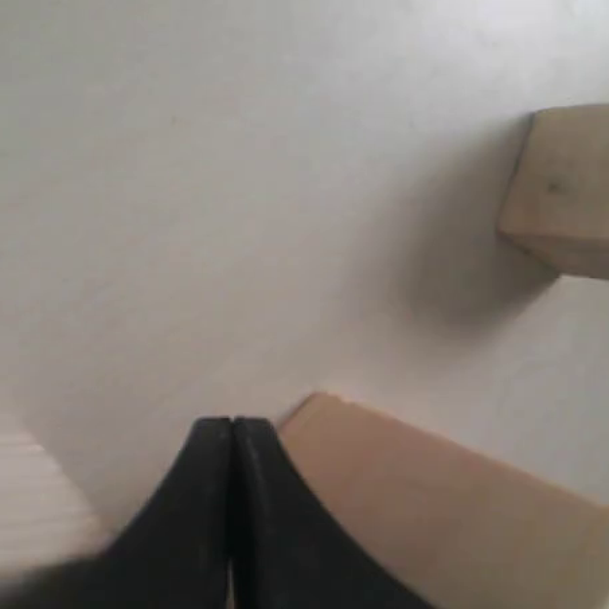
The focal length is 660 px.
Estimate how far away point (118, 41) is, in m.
0.13
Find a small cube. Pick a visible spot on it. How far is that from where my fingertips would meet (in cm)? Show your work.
Where the fingertips would meet: at (240, 467), depth ≈ 12.0 cm
Small cube: at (585, 203), depth ≈ 17.8 cm
Forward = object depth - fingertip depth = 17.8 - 12.0 = 5.8 cm
Right of the fingertips ≈ 9.3 cm
Down from the fingertips ≈ -5.5 cm
Distance = √(forward² + right² + down²) = √(5.8² + 9.3² + (-5.5)²) = 12.3 cm
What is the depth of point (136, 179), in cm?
13.5
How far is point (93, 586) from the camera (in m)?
0.07
